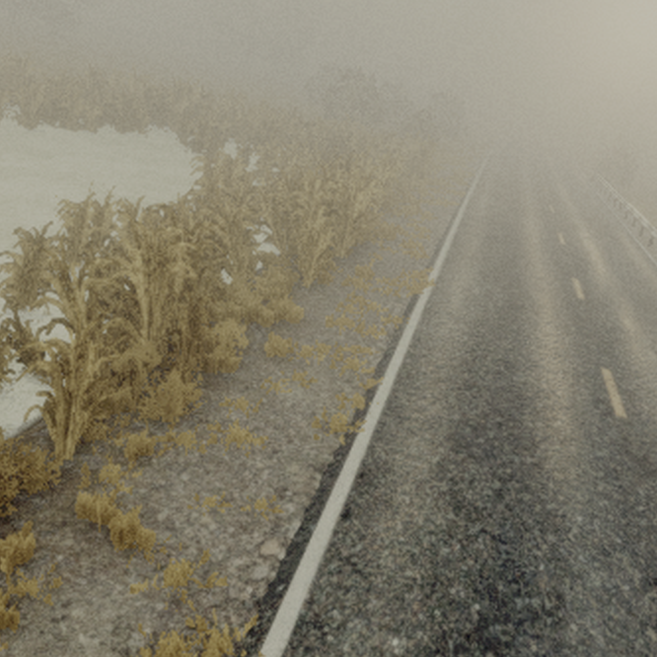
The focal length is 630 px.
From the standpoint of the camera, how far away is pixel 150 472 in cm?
729

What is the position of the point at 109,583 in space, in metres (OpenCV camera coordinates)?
(-1.70, 2.02, 6.00)

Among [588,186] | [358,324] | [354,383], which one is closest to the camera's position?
[354,383]

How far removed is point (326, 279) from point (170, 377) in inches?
225

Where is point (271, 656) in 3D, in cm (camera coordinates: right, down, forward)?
(-35, 242, 537)

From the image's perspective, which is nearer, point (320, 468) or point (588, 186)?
point (320, 468)

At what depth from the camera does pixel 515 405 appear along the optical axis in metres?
9.32

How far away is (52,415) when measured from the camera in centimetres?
754

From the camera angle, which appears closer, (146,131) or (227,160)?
(227,160)

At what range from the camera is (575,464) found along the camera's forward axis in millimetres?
8107

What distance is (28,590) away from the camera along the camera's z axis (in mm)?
5777

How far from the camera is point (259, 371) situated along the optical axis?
951 cm

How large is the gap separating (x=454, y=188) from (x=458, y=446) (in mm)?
20767

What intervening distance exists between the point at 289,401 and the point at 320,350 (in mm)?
1610

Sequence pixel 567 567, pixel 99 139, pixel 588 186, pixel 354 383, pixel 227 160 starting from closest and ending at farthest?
pixel 567 567, pixel 354 383, pixel 227 160, pixel 99 139, pixel 588 186

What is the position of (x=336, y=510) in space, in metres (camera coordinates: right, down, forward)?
(0.16, 1.81, 6.91)

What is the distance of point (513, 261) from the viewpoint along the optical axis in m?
16.7

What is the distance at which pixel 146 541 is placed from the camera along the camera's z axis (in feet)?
20.8

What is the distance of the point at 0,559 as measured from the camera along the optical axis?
5767 millimetres

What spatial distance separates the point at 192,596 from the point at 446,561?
2276 millimetres

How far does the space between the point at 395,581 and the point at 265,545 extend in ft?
4.23
